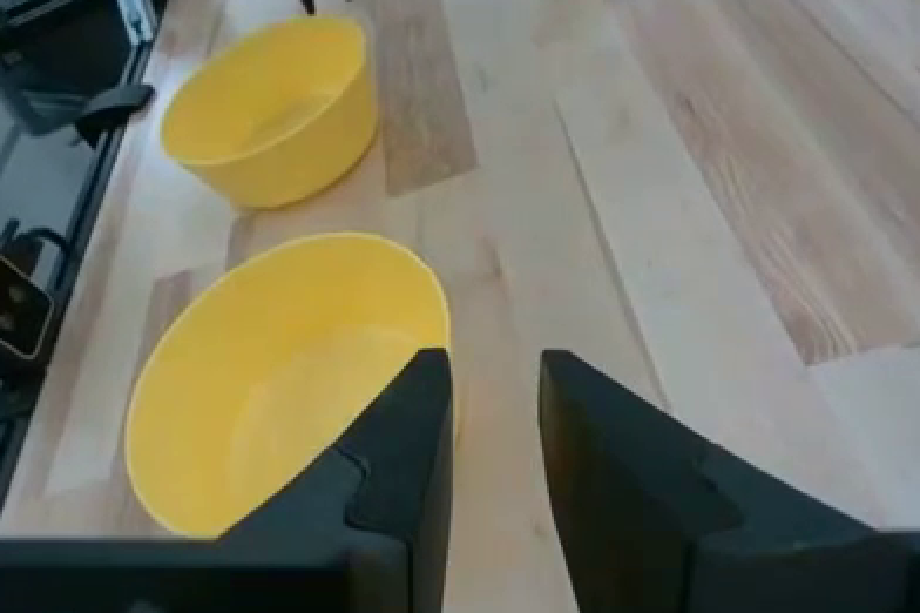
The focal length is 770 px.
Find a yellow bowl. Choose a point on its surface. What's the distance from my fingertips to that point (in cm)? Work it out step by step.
Where the fingertips would meet: pixel (494, 376), depth ≈ 10.9 cm
Yellow bowl: pixel (306, 329), depth ≈ 31.1 cm
Forward = object depth - fingertip depth = 31.1 - 10.9 = 20.2 cm
Right of the fingertips ≈ -5.7 cm
Down from the fingertips ≈ 1.6 cm
Straight-line distance = √(forward² + right² + down²) = √(20.2² + (-5.7)² + 1.6²) = 21.0 cm
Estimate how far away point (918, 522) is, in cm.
19.9
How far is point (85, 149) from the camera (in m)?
0.525
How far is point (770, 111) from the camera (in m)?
0.316
